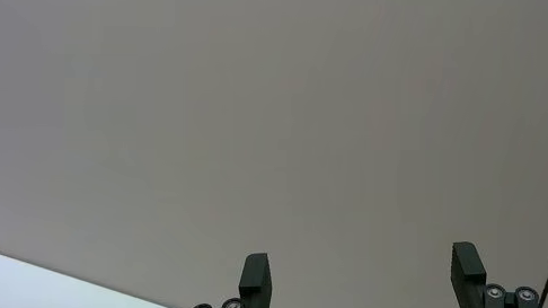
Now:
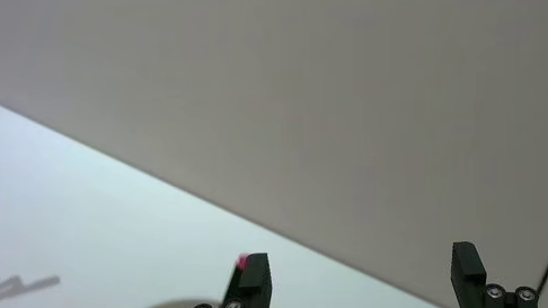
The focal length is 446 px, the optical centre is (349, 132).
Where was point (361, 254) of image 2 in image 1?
out of view
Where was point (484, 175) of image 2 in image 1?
[469, 232]
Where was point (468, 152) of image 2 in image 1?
[454, 210]
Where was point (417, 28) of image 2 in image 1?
[406, 87]
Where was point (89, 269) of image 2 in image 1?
out of view
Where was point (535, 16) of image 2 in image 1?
[520, 77]
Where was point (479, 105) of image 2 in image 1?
[466, 162]
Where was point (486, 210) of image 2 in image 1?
hidden
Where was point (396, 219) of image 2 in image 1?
[372, 288]
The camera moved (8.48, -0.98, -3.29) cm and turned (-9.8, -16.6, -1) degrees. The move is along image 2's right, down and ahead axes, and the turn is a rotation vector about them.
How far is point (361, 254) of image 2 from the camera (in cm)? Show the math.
Same point in image 1: out of view, so can't triangulate
Depth ≈ 44.2 cm
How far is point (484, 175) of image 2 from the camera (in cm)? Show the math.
Same point in image 1: (469, 232)
Lens distortion: small
Corrected for the turn = (469, 232) rotated by (9.8, 16.6, 1) degrees = (617, 165)
Disparity in x = 617 - 484 = 133 px
Pixels from centre = 617 - 349 = 268 px
Depth = (focal length · move right - pixels from centre · move ahead) / disparity = (446 · 8.48 - 268 · (-3.29)) / 133 = (3782.08 - (-881.72)) / 133 = 4663.8 / 133 = 35.1 cm
